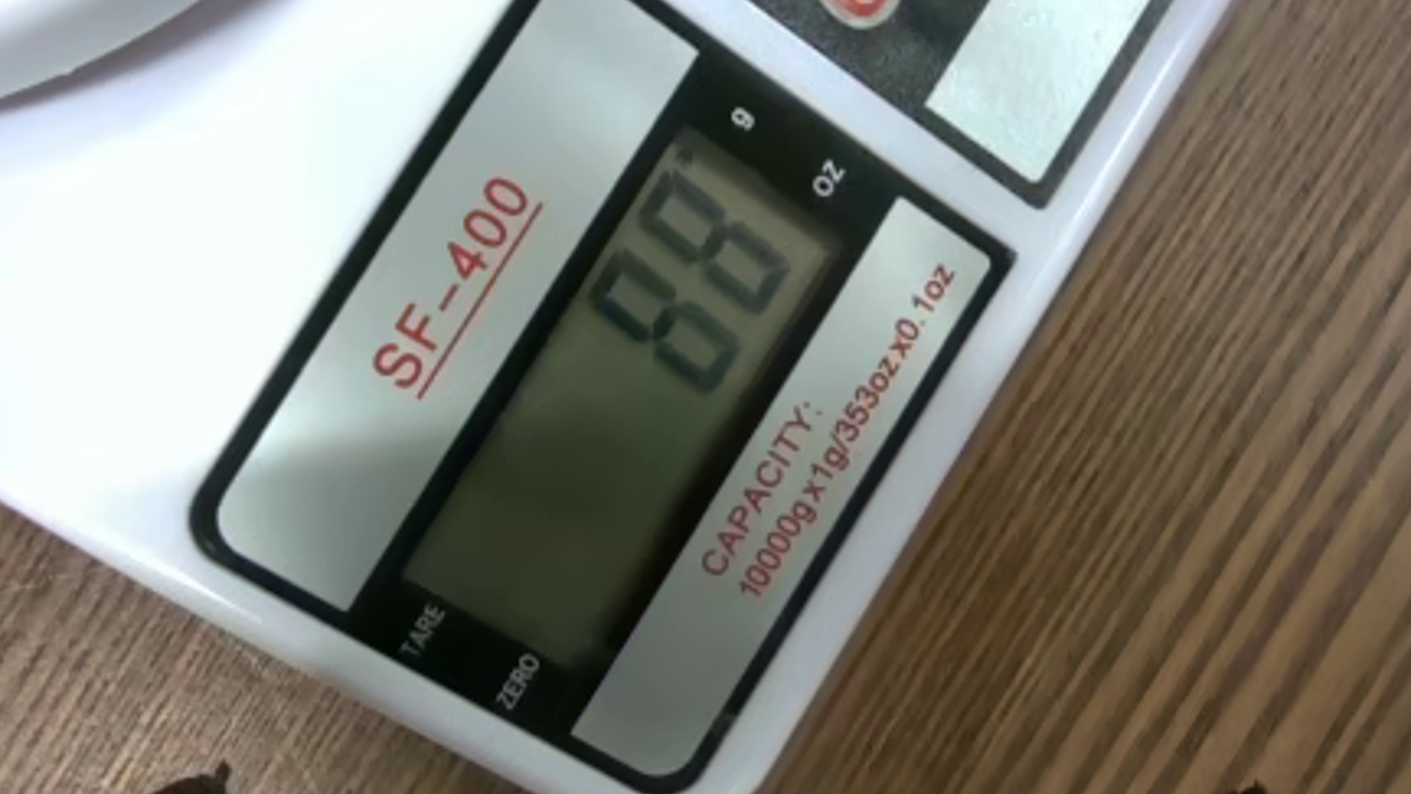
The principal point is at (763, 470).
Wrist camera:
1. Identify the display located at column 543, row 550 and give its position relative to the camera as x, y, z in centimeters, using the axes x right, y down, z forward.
(-2.1, 0.8, 10.4)
